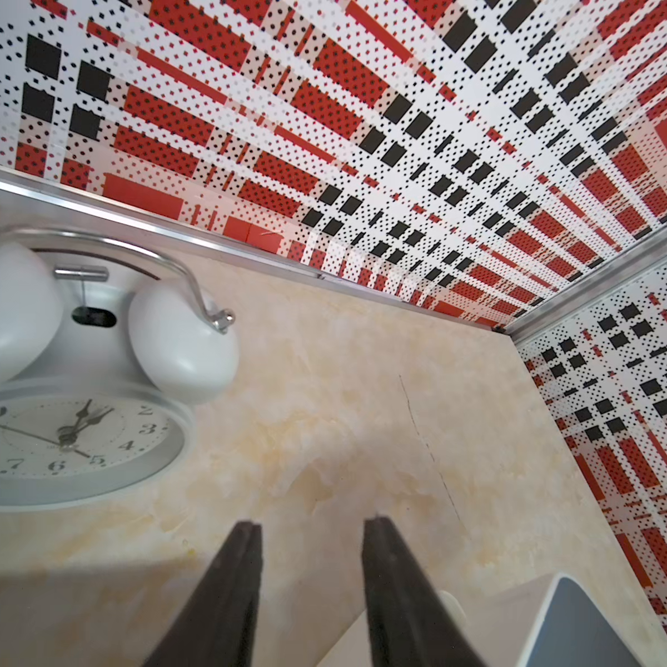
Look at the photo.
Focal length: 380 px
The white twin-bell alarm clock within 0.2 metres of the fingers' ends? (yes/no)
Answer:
yes
